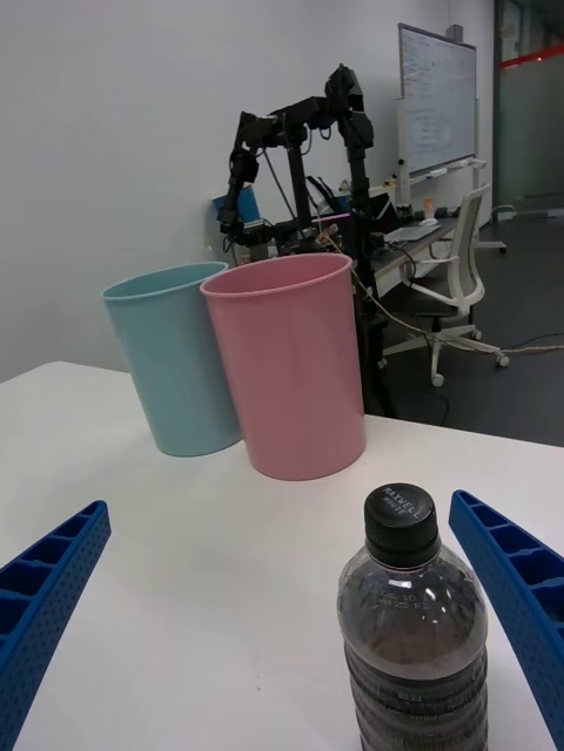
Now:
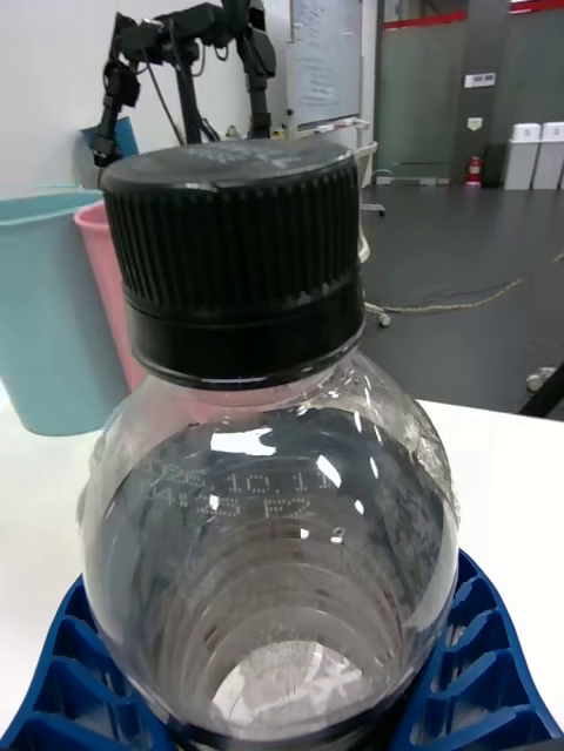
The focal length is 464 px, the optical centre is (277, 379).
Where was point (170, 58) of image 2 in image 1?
[283, 142]
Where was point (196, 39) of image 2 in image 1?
[304, 124]
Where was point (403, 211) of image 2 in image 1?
[527, 246]
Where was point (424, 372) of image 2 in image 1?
[547, 416]
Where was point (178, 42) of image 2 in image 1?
[289, 129]
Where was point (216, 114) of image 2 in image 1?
[330, 171]
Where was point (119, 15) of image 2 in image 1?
[243, 113]
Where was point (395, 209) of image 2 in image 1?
[516, 247]
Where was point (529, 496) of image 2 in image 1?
out of view
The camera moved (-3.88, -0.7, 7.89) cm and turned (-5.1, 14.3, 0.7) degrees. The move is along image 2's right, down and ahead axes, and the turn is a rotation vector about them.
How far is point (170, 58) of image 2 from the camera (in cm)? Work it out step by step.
In image 1: (283, 142)
Lens distortion: too large to triangulate
Depth ≈ 83.6 cm
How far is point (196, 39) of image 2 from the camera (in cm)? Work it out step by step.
In image 1: (304, 124)
Lens distortion: too large to triangulate
Depth ≈ 80.1 cm
